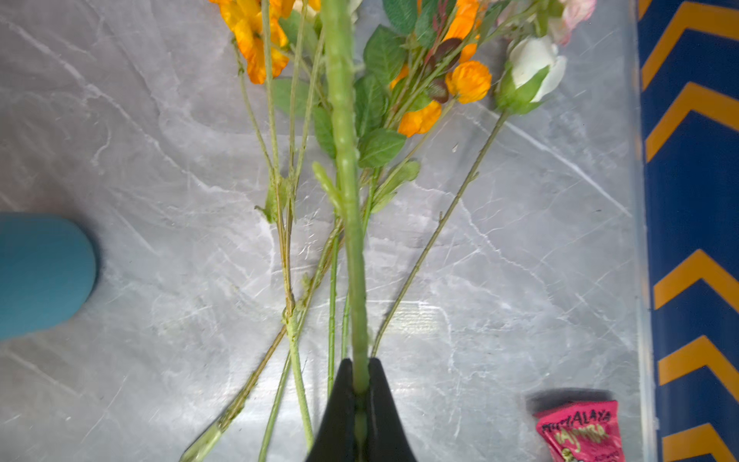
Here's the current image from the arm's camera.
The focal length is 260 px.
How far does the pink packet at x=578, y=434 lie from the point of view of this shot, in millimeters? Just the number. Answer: 247
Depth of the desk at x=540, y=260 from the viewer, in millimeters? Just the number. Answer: 262
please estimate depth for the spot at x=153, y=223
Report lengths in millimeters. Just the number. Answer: 255
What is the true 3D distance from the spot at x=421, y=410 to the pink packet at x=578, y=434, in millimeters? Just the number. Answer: 149
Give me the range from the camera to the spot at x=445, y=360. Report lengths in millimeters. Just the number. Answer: 257
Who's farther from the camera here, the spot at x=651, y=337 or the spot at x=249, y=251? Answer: spot at x=651, y=337
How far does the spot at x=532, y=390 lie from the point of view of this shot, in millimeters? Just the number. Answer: 258
